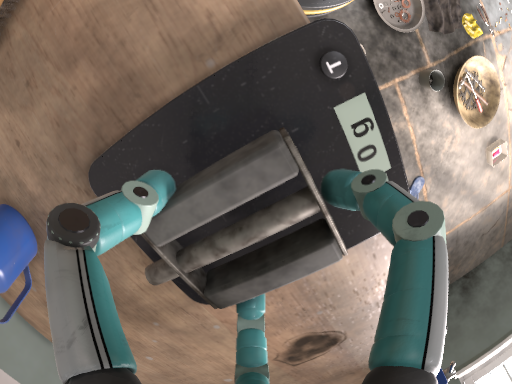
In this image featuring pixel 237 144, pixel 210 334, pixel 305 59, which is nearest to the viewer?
pixel 305 59

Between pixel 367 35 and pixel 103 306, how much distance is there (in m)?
1.18

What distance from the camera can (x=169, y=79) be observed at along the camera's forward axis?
159 mm

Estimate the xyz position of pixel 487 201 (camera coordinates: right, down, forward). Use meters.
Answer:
(1.573, 0.065, 1.253)

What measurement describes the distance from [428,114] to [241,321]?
1298 millimetres

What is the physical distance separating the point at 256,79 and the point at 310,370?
0.42 m

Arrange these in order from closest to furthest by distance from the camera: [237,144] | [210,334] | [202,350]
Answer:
[237,144] → [210,334] → [202,350]

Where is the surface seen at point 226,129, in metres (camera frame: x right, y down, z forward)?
(-0.019, -0.039, 0.158)

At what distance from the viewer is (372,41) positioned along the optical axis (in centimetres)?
87.9

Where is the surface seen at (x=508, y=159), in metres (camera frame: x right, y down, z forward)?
(1.676, -0.216, 1.116)

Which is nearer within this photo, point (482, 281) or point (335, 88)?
point (335, 88)

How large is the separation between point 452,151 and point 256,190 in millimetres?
1469

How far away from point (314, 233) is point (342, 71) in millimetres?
98

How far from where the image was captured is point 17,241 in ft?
0.61

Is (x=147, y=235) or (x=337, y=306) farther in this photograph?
(x=337, y=306)

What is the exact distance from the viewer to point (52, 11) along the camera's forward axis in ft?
0.40

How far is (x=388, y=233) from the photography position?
3.09 inches

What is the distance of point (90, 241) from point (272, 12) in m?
0.16

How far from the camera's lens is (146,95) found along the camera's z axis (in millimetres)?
163

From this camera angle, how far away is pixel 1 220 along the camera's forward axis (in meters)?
0.18

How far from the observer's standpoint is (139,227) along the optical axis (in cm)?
9.2

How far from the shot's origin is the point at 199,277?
0.14 metres

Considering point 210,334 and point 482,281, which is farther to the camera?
point 482,281
